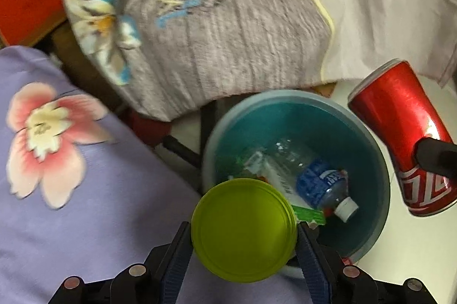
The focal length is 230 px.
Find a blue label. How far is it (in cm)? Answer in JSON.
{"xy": [318, 178], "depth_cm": 29.2}
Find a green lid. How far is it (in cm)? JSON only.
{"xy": [244, 225], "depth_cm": 11.9}
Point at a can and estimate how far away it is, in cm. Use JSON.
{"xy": [389, 100], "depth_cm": 10.4}
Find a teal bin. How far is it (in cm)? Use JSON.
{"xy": [327, 127], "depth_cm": 31.3}
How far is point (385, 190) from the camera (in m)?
0.246
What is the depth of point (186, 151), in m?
0.706
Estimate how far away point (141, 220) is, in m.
0.148
